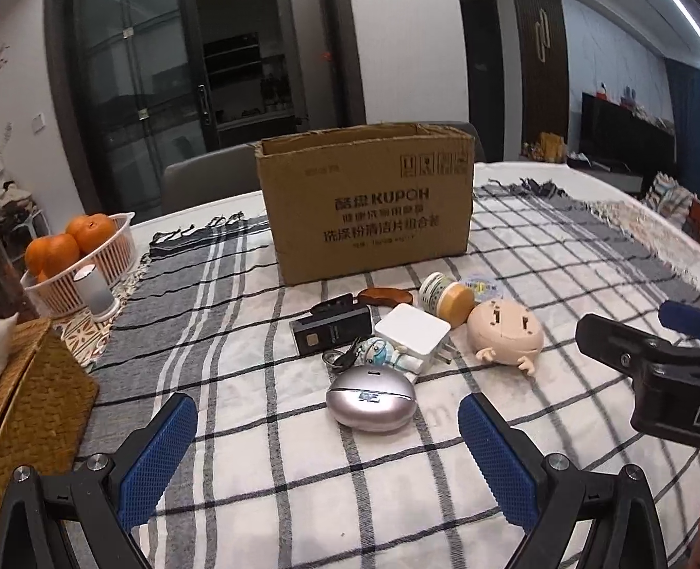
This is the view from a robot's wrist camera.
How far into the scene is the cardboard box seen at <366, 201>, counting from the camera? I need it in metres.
0.317 m
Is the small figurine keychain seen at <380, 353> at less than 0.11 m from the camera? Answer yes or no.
no
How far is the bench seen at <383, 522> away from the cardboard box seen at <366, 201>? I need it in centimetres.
28.1 cm
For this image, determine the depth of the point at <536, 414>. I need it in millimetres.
199 mm
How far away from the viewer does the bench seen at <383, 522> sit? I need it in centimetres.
15.0 cm
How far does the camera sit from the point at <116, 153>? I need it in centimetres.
126.3 cm
